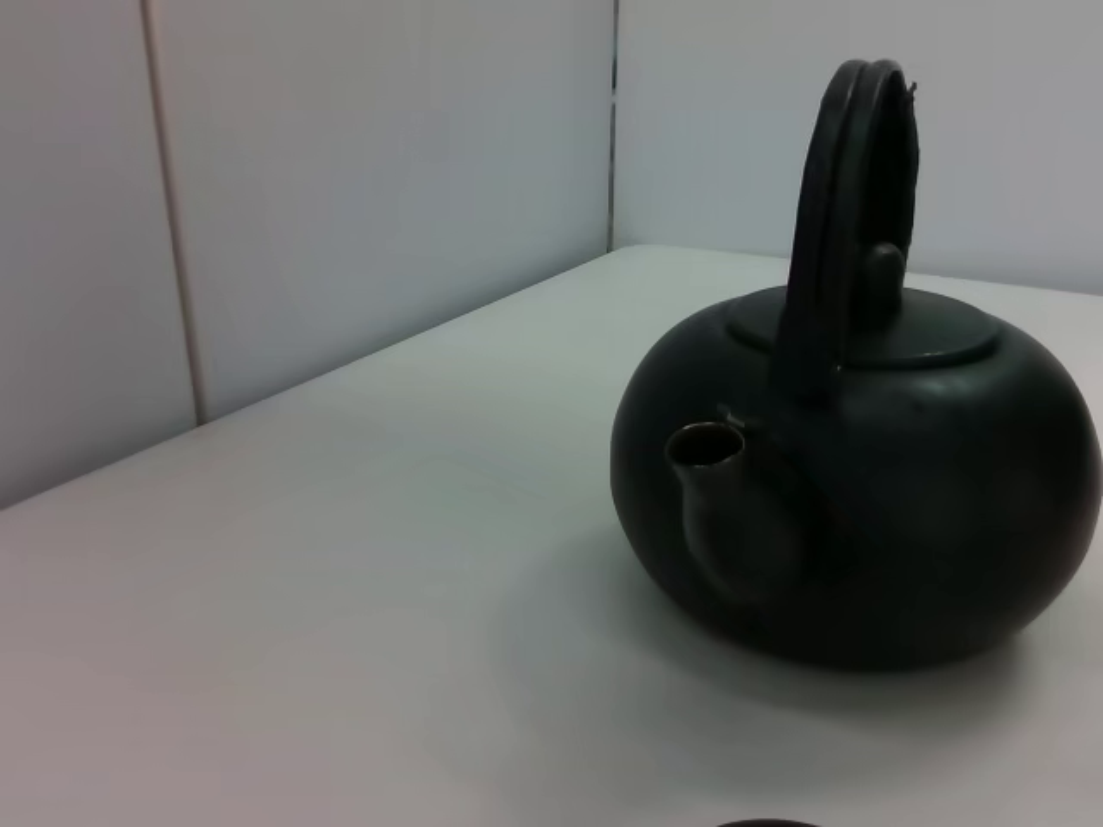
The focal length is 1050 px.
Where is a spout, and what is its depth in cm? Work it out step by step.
Location: (741, 538)
Edges: (685, 534), (769, 491)
Span in the image = √((769 − 685)² + (534 − 491)²) = 94 px
Actual span ≈ 2.1 cm
Depth = focal length × actual span ÷ span in the image = 1050 × 2.1 ÷ 94 = 23.5 cm
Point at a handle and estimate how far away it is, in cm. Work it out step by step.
Location: (855, 214)
Edges: (824, 397), (882, 61)
Span in the image = √((882 − 824)² + (397 − 61)²) = 341 px
Actual span ≈ 8.7 cm
Depth = focal length × actual span ÷ span in the image = 1050 × 8.7 ÷ 341 = 26.8 cm
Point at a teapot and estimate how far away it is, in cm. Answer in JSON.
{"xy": [855, 460], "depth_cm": 24.9}
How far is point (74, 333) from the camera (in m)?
0.401
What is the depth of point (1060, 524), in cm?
26.3
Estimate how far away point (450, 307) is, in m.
0.614
